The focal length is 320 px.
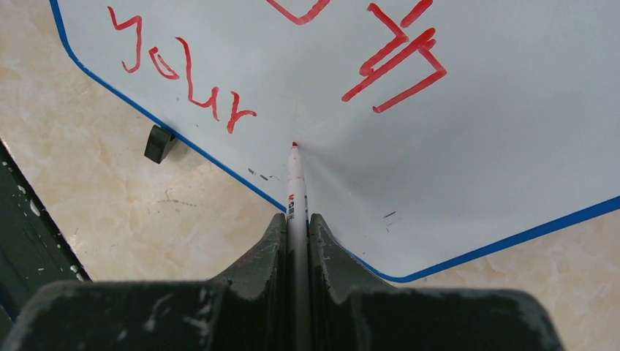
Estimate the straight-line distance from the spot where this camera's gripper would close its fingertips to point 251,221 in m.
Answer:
0.127

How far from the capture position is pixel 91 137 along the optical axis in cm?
25.6

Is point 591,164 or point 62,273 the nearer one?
point 591,164

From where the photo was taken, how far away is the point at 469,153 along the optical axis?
0.142 metres

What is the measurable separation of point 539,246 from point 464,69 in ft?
0.786

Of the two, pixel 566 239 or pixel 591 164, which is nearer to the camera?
pixel 591 164

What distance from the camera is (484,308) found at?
1.27 inches

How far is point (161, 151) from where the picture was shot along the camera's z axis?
9.00 inches

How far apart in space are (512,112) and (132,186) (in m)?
0.267

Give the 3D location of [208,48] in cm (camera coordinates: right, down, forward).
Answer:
(-5.3, -6.8, 16.5)

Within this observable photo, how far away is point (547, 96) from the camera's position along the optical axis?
114 mm

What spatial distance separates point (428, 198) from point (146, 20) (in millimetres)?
180

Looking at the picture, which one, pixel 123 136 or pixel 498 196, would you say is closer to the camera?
pixel 498 196

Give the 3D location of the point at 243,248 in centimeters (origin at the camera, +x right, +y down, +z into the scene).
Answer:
(-5.7, 6.0, 26.7)

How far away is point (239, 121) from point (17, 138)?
203mm

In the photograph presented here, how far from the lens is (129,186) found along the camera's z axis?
10.24 inches

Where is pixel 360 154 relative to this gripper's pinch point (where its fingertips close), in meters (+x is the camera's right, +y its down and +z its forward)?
(0.031, -0.033, 0.021)

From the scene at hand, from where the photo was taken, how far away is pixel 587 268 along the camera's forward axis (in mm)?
283

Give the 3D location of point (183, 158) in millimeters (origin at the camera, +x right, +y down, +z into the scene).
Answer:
(-105, -16, 261)

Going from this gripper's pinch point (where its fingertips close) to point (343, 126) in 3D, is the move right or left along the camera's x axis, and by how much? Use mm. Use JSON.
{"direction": "right", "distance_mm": 21}

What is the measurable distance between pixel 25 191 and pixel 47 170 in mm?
24

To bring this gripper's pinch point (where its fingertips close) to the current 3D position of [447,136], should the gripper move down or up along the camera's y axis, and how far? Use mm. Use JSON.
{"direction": "up", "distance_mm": 39}

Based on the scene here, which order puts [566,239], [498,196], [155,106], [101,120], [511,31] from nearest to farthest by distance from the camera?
[511,31]
[498,196]
[155,106]
[101,120]
[566,239]

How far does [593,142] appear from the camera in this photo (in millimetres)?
118

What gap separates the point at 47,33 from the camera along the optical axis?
9.80 inches

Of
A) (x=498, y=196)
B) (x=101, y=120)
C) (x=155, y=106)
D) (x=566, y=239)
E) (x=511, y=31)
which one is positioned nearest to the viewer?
(x=511, y=31)
